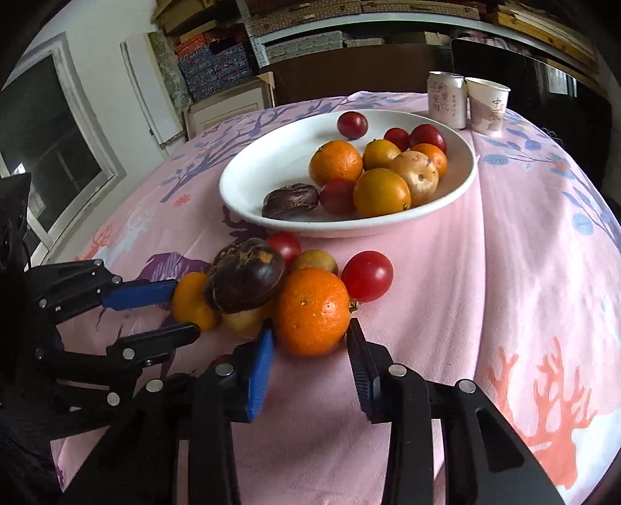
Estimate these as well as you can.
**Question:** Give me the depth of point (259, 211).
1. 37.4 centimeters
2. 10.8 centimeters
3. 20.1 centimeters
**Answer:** 3

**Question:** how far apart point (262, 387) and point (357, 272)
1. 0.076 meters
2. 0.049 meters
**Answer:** 1

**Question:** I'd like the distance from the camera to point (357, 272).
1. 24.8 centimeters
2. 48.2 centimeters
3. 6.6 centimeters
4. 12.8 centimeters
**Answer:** 4

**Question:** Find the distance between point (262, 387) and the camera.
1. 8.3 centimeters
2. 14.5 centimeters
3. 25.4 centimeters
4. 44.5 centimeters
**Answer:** 1

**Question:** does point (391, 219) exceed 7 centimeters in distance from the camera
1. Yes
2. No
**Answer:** 1

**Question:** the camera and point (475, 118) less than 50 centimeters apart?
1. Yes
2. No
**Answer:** 1

